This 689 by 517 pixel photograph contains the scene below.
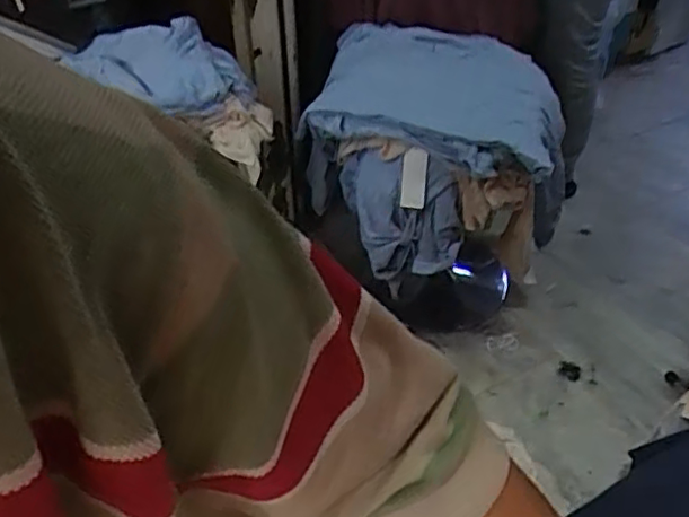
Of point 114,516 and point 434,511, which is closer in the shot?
point 114,516

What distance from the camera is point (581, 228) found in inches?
82.96

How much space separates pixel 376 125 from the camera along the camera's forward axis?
1.422 metres

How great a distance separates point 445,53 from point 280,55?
0.405 metres

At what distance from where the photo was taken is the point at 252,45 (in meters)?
1.680

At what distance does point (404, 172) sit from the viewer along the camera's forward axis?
141.4 centimetres

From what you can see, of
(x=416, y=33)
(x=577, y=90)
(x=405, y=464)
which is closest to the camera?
(x=405, y=464)

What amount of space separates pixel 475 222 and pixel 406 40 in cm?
42.8

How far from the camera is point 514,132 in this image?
4.464 ft

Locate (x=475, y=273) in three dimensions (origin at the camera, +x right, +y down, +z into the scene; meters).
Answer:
(0.347, 0.040, 1.878)

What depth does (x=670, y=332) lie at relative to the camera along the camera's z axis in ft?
5.771

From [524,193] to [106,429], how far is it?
1273mm

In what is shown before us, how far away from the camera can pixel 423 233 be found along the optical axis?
140.9 cm

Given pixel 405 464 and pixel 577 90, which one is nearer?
pixel 405 464

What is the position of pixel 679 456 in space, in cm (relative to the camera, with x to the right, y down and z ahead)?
(21.7, 12.8, 44.7)

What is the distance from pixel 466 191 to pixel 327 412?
1.175 metres

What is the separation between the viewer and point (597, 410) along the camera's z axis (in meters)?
1.554

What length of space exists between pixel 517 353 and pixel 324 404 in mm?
1436

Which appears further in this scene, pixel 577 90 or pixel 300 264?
pixel 577 90

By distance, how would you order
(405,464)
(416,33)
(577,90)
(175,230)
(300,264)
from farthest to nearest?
(577,90), (416,33), (405,464), (300,264), (175,230)

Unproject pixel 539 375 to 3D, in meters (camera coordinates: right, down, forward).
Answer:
(0.444, 0.266, 1.601)

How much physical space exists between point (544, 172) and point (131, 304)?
1266 mm

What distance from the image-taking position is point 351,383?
0.815 ft
